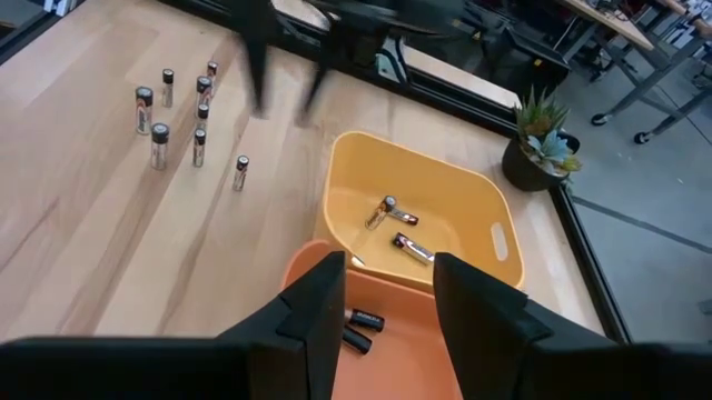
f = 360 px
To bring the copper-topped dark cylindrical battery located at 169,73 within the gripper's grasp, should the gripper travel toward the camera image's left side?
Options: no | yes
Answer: yes
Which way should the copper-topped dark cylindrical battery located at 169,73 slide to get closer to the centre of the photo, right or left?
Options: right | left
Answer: right
